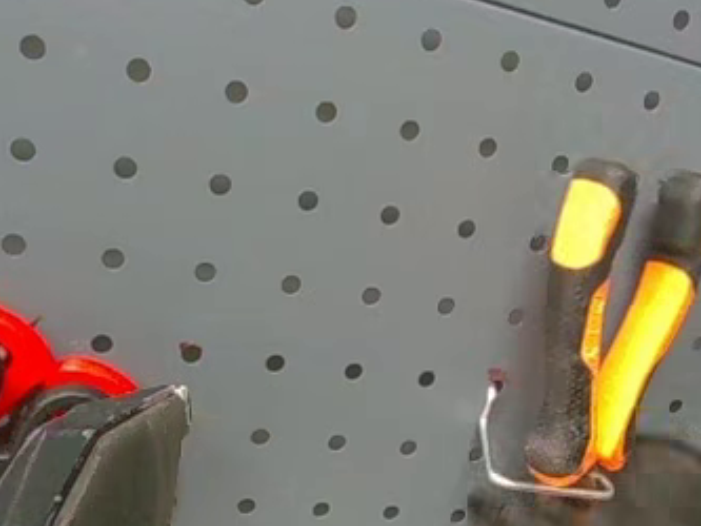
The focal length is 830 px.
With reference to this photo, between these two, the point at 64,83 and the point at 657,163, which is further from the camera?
the point at 657,163

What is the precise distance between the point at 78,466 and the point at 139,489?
0.043ft

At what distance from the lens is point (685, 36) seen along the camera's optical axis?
0.244 m

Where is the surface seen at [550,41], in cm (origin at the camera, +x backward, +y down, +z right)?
(-23.4, -6.1, 5.5)

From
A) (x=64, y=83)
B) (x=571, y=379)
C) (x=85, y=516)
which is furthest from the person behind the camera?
(x=571, y=379)

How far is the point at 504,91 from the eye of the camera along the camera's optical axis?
0.769 feet

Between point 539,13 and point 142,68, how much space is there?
10.6cm

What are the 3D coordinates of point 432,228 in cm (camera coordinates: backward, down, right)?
(-24.1, -1.0, 2.4)

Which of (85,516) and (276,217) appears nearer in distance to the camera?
(85,516)

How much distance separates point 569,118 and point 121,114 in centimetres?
12.3

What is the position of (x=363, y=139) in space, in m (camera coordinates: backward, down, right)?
(-0.228, -0.033, 0.004)

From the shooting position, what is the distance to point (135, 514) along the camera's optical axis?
0.291 feet

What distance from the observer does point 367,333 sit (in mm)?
245

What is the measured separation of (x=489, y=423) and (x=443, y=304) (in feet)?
0.154

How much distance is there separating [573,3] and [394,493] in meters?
0.157

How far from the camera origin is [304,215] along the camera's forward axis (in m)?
0.230

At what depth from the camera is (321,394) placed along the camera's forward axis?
24.8 centimetres

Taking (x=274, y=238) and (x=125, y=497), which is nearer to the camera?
(x=125, y=497)

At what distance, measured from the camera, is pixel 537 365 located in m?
0.264

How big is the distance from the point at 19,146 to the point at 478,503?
0.176 m

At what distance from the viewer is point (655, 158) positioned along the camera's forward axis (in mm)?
253

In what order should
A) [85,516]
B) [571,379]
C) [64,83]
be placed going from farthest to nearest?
1. [571,379]
2. [64,83]
3. [85,516]

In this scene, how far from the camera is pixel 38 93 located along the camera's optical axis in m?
0.207
